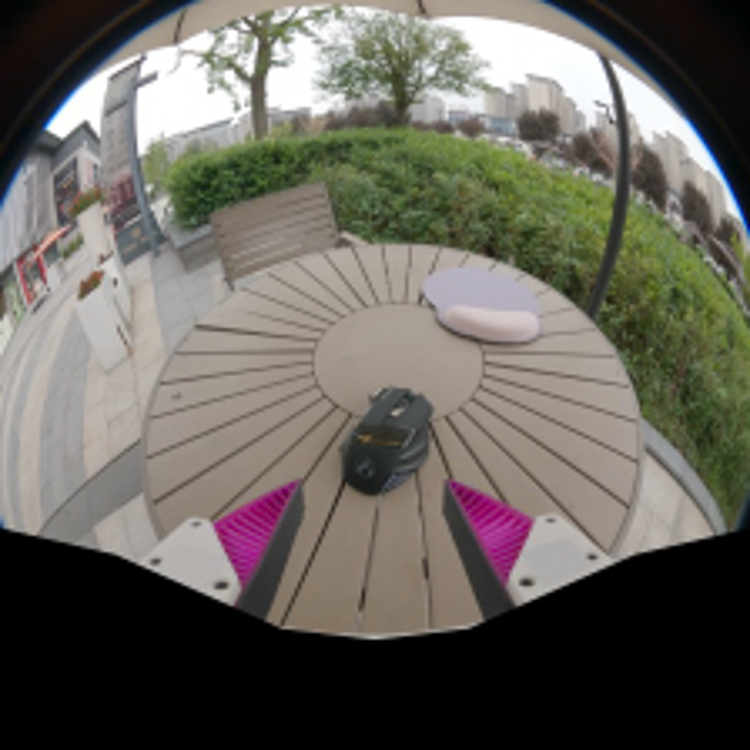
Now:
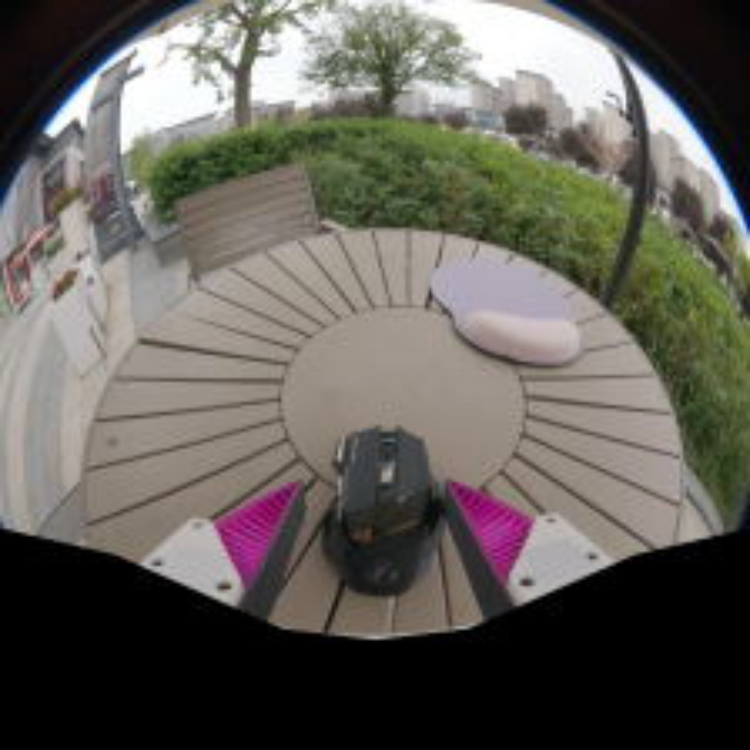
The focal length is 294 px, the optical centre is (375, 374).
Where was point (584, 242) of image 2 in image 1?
[583, 249]
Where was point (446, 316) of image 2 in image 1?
[432, 309]
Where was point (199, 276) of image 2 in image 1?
[233, 279]
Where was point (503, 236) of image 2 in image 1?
[508, 245]
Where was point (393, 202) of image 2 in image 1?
[407, 213]
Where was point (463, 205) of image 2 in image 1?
[471, 216]
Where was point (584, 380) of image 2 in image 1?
[539, 355]
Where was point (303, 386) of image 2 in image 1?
[327, 355]
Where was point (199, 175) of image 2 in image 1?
[221, 185]
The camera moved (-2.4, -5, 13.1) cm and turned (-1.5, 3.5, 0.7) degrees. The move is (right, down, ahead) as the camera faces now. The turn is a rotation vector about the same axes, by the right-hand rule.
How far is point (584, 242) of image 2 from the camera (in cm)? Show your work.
Same point in image 1: (583, 249)
Lens distortion: too large to triangulate
Depth ≈ 106.3 cm
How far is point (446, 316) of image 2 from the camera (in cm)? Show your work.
Same point in image 1: (432, 309)
Lens distortion: small
Corrected for the turn = (432, 309) rotated by (1.5, -3.5, -0.7) degrees = (413, 301)
Parallax in x = 413 - 446 = -33 px
Pixels from centre = 413 - 375 = 38 px
Depth = (focal length * move right - pixels from centre * move ahead) / parallax = (294 * (-2.4) - 38 * 13.1) / (-33) = (-705.6 - 497.8) / (-33) = -1203.4 / (-33) = 36.5 cm
